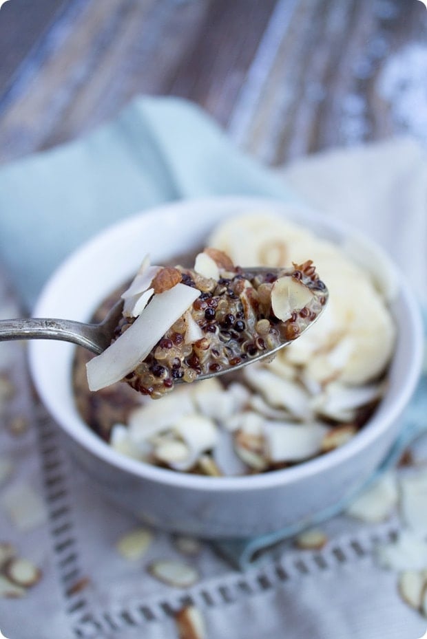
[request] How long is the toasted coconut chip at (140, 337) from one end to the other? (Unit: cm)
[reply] approx. 2.9 cm
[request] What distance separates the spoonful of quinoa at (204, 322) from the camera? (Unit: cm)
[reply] approx. 21.6 cm
